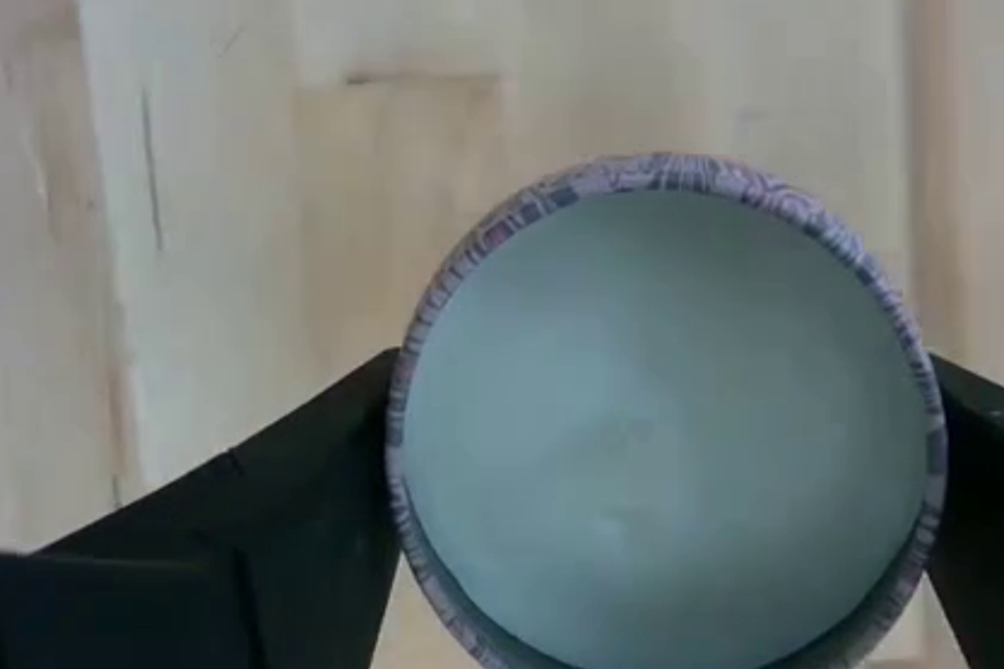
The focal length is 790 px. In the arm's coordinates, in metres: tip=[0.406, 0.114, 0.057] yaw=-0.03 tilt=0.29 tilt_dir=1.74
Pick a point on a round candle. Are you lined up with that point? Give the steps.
Round candle: at (663, 417)
Spot straight below the gripper: (667, 393)
Error right in the image ≈ -0.001 m
Error up in the image ≈ 0.003 m
Image right, in the arm's axes = (cos(yaw), sin(yaw)) = (cos(-0.03), sin(-0.03)) = (1.000, -0.030)
Image up, in the arm's axes = (-sin(yaw), cos(yaw)) = (0.030, 1.000)
Move = error right × image right + error up × image up = -0.001 × (1.000, -0.030) + 0.003 × (0.030, 1.000) = (-0.001, 0.003) m
Target = tip + move = (0.406, 0.114) + (-0.001, 0.003) = (0.405, 0.117) m
Length of the move = √((-0.001)² + 0.003²) = 0.003 m
Lined up (within 0.02 m)? 0.003 < 0.02, so yes
